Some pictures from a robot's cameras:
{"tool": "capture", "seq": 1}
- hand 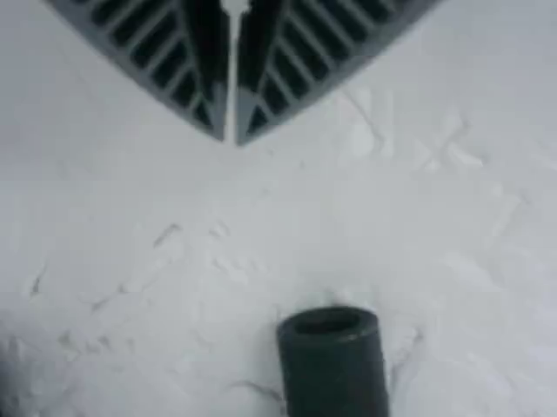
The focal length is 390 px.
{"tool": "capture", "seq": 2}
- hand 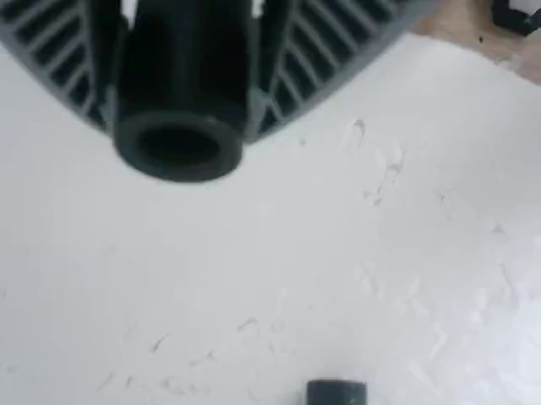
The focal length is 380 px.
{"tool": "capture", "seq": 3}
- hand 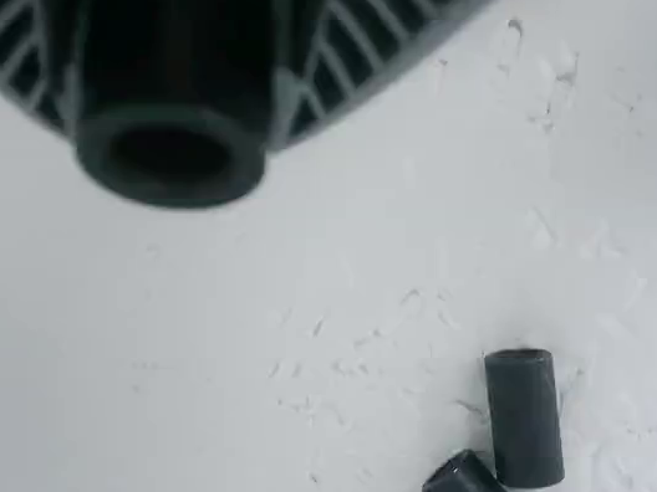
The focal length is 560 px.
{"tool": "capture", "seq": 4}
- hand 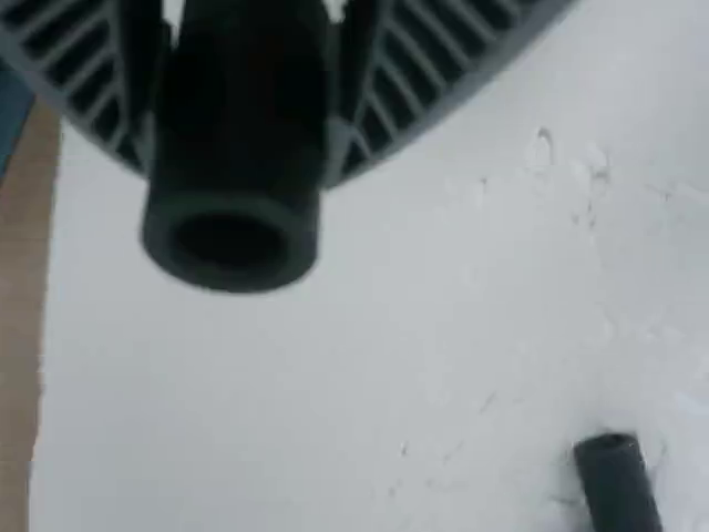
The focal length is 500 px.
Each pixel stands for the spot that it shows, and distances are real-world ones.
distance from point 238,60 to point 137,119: 19 mm
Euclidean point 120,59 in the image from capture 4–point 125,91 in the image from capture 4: 5 mm
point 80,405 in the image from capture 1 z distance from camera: 141 mm
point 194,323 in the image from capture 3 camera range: 308 mm
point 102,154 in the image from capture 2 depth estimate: 247 mm
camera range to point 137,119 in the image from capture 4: 80 mm
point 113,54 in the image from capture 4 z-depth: 70 mm
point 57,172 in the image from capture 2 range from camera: 248 mm
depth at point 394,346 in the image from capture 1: 151 mm
